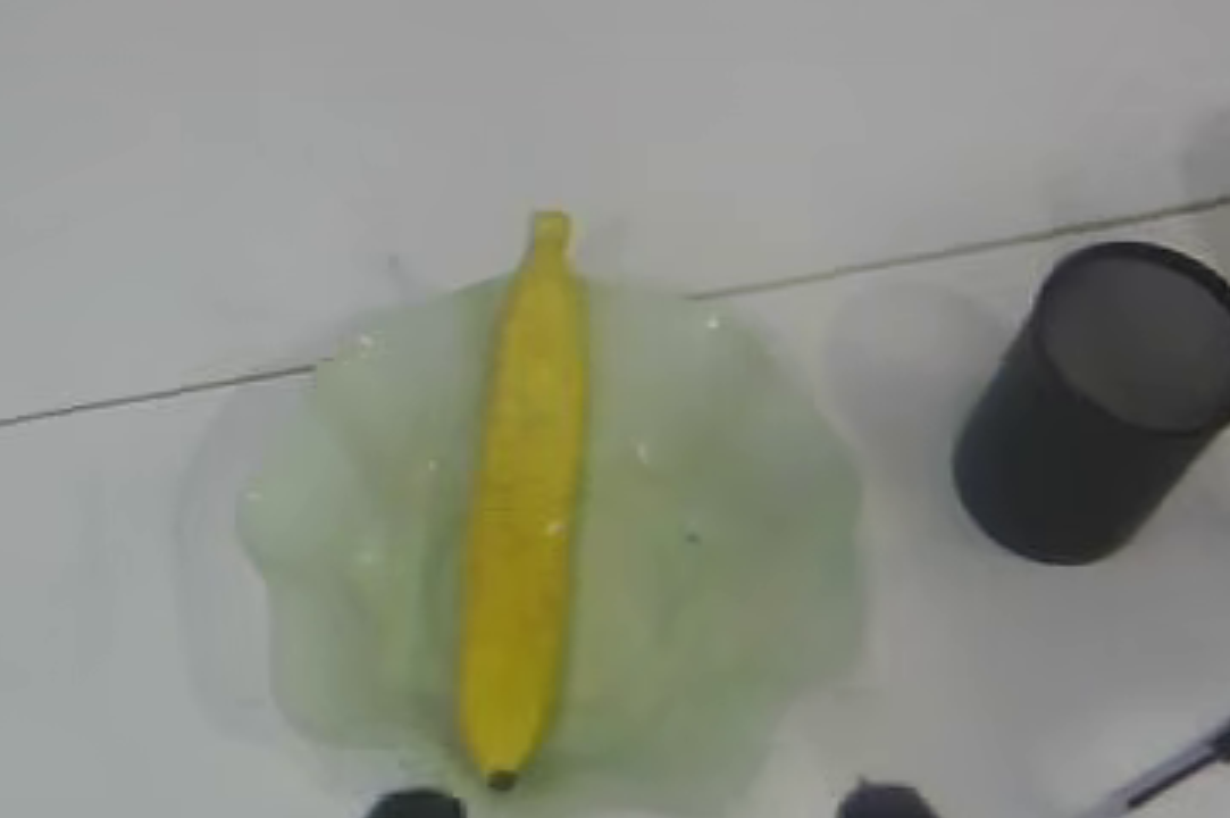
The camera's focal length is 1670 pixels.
the pen holder physical width (mm): 76
the plate camera depth (mm): 625
the pen holder depth (mm): 560
the pen holder maximum length (mm): 126
